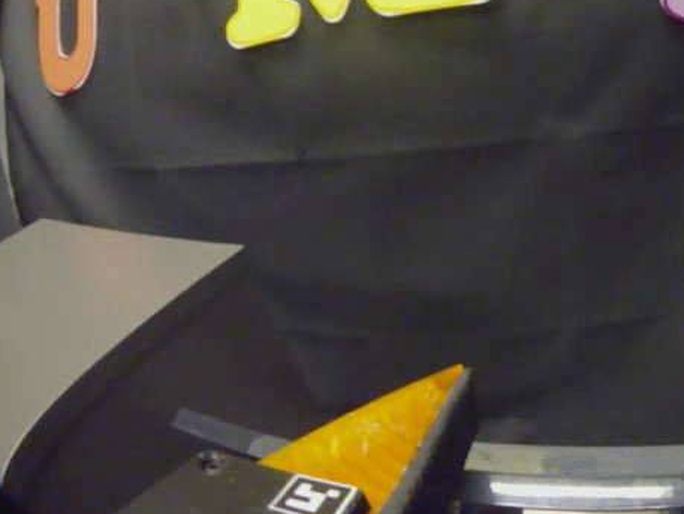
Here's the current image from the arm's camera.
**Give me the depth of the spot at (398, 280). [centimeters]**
about 71.2 centimeters

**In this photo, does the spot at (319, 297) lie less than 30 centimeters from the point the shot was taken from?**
no

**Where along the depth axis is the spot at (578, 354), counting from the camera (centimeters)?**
about 67.8 centimeters

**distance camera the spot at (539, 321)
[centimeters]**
about 66.7 centimeters

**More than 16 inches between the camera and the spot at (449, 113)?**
yes

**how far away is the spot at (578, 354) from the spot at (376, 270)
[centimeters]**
about 34.5 centimeters

